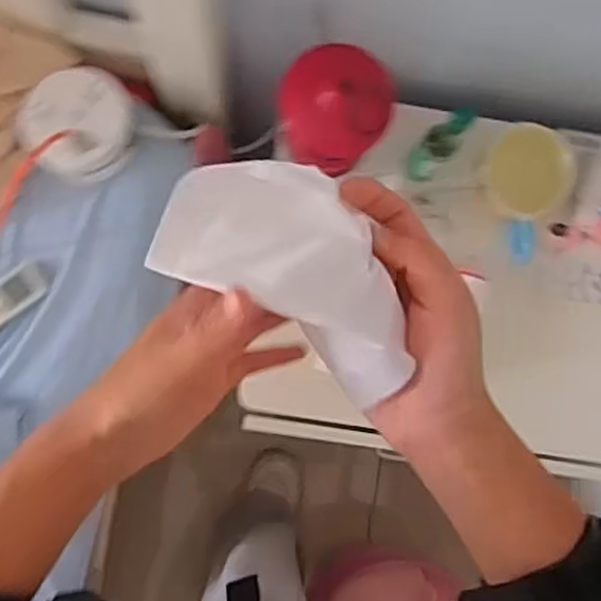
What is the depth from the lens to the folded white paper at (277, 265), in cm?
31.8
